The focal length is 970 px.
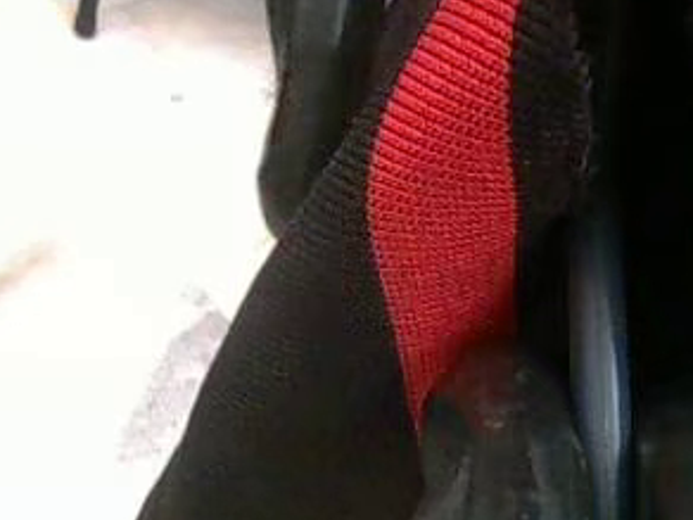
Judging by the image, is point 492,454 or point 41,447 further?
point 41,447

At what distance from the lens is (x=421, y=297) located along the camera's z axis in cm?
9.1

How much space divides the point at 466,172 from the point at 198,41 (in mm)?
1196

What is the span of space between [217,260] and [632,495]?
0.989 metres

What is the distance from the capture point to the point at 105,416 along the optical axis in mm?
927

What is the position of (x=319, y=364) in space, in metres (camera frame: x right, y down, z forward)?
(-0.003, 0.012, 0.107)

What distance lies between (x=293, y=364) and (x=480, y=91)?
0.044m

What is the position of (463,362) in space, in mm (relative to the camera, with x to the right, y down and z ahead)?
(11, 9, 86)

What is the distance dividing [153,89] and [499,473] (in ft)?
3.789

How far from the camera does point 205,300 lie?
1.015 meters

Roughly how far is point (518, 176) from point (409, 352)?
2.4 centimetres

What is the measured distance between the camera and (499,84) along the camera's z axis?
7.7 centimetres

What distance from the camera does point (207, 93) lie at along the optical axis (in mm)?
1185

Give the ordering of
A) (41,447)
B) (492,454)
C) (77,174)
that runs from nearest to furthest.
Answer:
(492,454) → (41,447) → (77,174)

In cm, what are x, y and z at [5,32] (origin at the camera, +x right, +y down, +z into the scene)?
(-38.9, -26.2, 120.4)

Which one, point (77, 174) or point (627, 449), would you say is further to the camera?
point (77, 174)

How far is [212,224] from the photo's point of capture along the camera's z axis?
3.524 ft

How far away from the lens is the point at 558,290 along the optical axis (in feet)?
0.276

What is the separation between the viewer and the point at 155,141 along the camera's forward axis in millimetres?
1131

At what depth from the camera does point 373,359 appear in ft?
0.329

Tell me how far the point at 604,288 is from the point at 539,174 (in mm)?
11

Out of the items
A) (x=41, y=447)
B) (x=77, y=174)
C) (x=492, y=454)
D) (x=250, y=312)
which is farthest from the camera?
(x=77, y=174)
